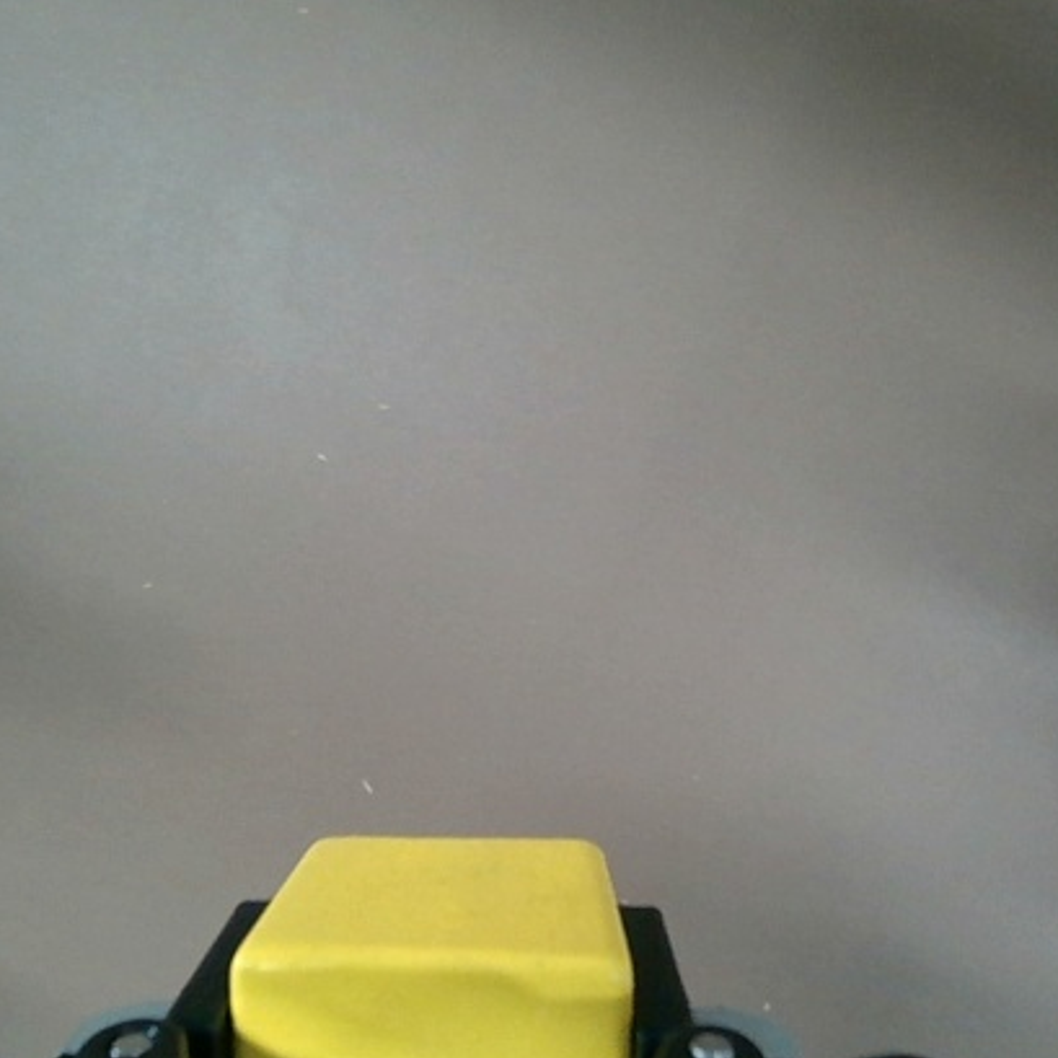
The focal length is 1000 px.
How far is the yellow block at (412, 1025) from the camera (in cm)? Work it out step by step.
Physical span: about 4.9 cm
Edge pixels: (236, 1025), (629, 1025)
Span in pixels = 629 - 236 = 393 px
Distance = focal length * physical span / span in pixels = 1000 * 4.9 / 393 = 12.5 cm
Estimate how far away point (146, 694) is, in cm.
44.1
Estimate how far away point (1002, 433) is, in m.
0.417
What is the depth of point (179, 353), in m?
0.431
